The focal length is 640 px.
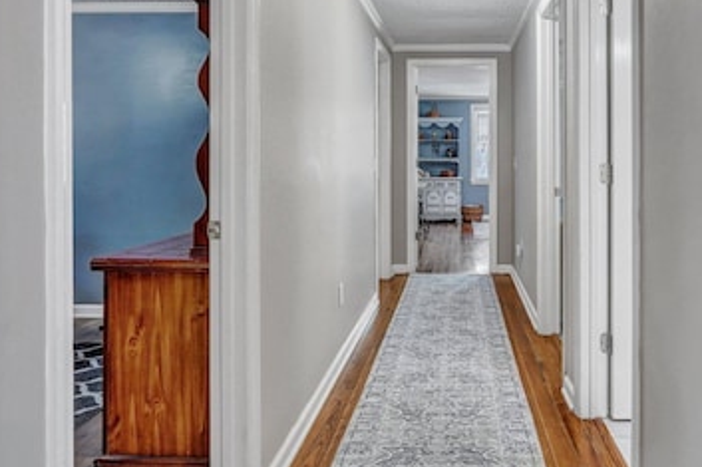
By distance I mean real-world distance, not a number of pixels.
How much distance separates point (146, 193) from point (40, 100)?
4058mm

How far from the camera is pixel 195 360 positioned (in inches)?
91.6

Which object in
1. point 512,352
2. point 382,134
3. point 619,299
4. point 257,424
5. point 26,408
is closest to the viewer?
point 26,408

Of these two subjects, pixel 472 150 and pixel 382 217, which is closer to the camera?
pixel 382 217

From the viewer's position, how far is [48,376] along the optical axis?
3.77 ft

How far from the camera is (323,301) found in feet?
10.4

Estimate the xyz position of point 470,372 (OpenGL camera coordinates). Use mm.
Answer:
(633, -716, -3384)

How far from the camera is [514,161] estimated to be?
585cm

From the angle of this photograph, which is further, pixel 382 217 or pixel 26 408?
pixel 382 217

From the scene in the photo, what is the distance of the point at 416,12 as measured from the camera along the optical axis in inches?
184

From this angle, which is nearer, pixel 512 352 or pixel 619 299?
pixel 619 299

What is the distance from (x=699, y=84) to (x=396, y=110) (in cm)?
503

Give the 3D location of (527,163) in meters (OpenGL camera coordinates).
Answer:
(1.37, 0.53, -4.78)

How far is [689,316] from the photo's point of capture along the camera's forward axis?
1396mm

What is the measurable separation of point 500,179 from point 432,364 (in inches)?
111

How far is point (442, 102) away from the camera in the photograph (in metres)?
11.3

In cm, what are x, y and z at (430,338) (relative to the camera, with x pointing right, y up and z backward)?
(51, -65, -408)

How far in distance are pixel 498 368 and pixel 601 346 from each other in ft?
2.71

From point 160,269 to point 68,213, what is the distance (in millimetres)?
1152

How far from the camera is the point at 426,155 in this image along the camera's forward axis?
1142cm

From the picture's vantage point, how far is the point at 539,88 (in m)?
4.06

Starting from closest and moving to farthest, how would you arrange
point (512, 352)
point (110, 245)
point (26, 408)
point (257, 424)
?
point (26, 408)
point (257, 424)
point (512, 352)
point (110, 245)

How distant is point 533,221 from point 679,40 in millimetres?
3123
